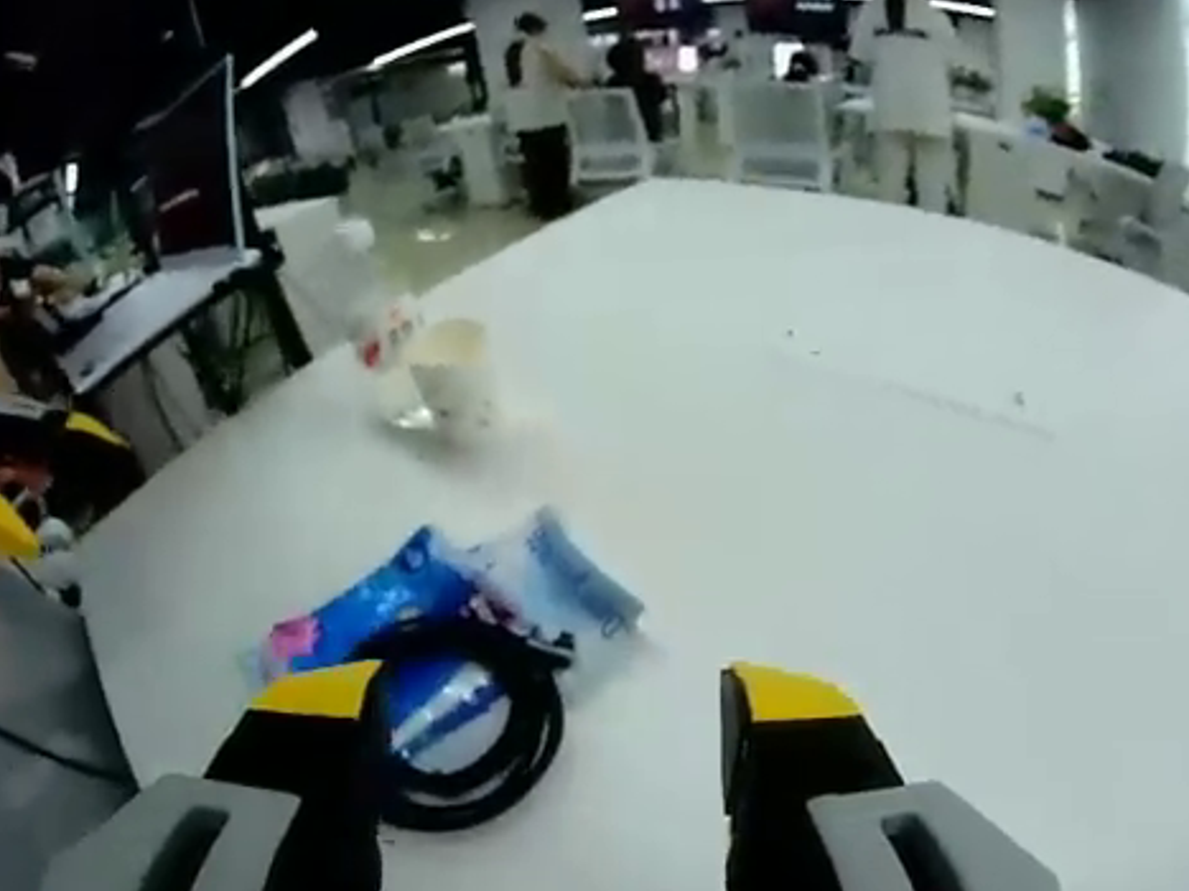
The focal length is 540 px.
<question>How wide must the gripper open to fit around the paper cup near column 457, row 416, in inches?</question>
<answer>2.2 in</answer>
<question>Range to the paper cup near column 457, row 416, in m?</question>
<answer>0.397 m</answer>
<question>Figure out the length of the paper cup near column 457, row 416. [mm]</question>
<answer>94 mm</answer>
